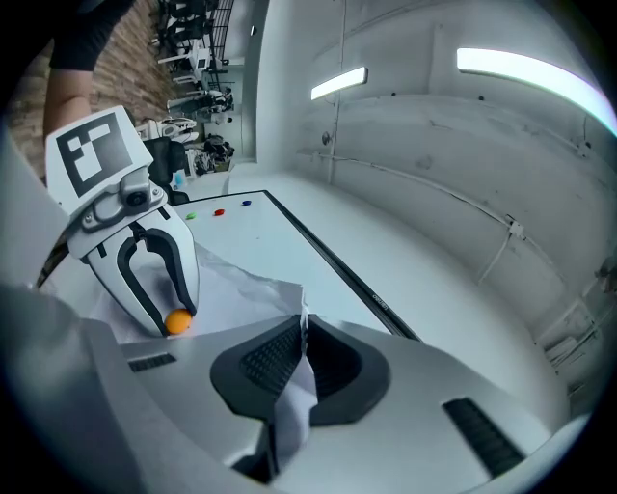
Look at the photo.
**Which is farther from the spot the photo was taken from, the spot at 435,262 or the spot at 224,261?**
The spot at 435,262

**Distance of the spot at 314,209 from camera < 60 centimetres? Reply YES or NO.**
NO

**Say the depth of the spot at 296,160. Report lengths in cm.**
342.7 centimetres

**So how far away from us is the spot at 337,158 in this picture, in cm?**
207.7 centimetres

**Estimate the camera's range to the spot at 316,300. Report lengths in cm.**
15.4 centimetres

**What distance separates the spot at 361,236 from the camera, in cm?**
112.5 centimetres

